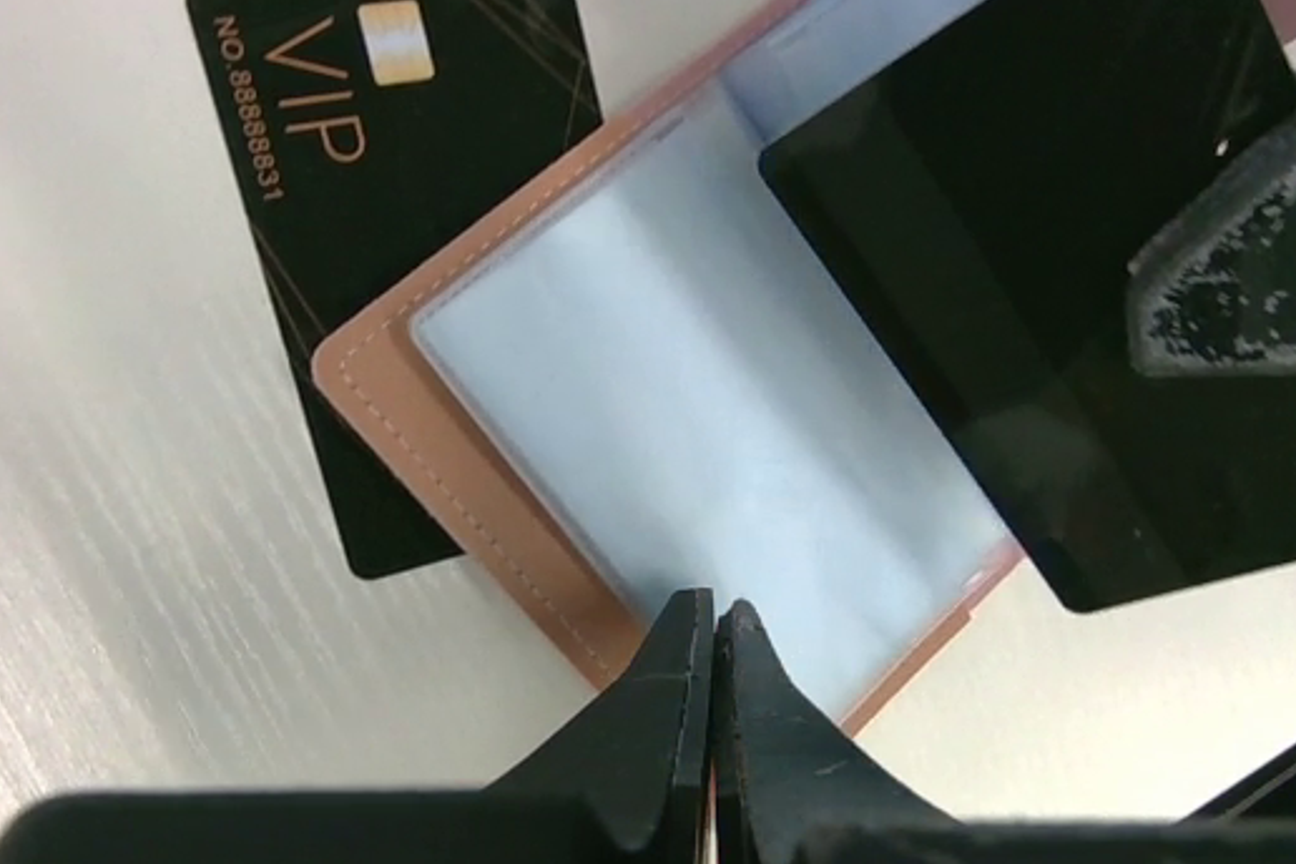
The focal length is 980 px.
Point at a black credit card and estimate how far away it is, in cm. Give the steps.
Position in the image: (1118, 272)
Opposite edges: (974, 8), (1234, 574)
Span in pixels = √((1234 - 974)² + (574 - 8)²) = 623 px
Actual span ≈ 8.2 cm
Distance = focal length · actual span / span in pixels = 980 · 8.2 / 623 = 12.9 cm
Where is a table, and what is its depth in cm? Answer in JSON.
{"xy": [91, 651], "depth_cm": 13.4}
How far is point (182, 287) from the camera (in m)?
0.134
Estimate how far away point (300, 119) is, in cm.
13.7
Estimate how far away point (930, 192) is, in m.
0.124
